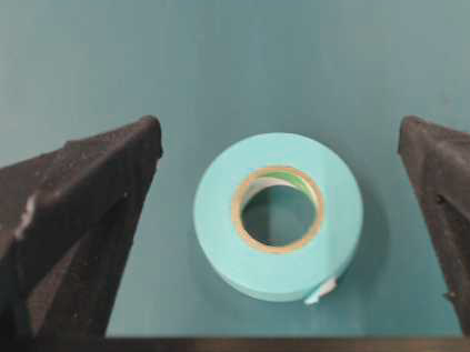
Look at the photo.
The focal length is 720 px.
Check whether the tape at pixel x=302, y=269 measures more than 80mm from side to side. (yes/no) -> No
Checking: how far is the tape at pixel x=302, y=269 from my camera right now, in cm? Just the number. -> 22
